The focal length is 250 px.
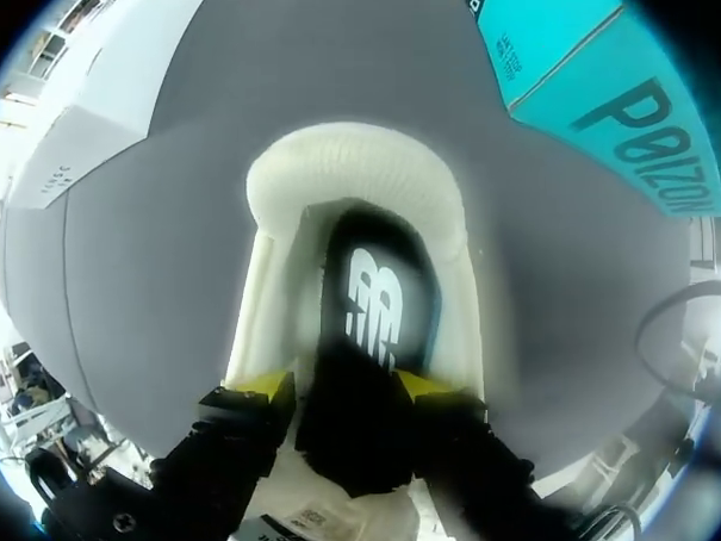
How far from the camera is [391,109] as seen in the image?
148 mm

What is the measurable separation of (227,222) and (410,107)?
151mm

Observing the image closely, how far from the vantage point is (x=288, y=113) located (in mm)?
148

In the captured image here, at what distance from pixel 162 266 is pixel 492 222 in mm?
253

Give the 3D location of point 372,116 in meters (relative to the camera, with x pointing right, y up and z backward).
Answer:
(0.009, 0.105, -0.148)

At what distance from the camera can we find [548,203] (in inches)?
5.97

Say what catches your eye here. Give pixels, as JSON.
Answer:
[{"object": "padded collar", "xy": [354, 169]}, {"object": "insole", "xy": [372, 303]}]

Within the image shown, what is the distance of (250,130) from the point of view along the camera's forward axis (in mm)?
150

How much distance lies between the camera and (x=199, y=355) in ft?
0.542

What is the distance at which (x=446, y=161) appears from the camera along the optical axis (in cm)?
15.1

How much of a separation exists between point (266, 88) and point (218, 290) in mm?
158

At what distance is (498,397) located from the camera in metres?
0.166

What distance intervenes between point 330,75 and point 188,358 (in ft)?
0.825

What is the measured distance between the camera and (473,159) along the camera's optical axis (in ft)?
0.493

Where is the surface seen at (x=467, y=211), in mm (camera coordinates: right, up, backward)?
(71, 39, -154)

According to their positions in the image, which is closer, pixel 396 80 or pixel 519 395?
pixel 396 80
